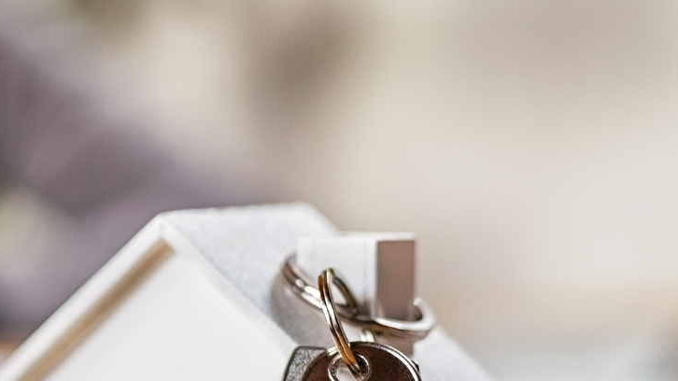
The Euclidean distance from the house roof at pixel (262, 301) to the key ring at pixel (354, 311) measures 0.018 metres.
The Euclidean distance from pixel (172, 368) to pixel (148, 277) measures 0.020 metres.
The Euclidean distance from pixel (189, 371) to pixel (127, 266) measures 0.025 metres.
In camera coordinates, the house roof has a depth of 0.313 metres.
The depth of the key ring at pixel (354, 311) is 0.312 metres.
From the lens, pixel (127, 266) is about 0.326 metres away.
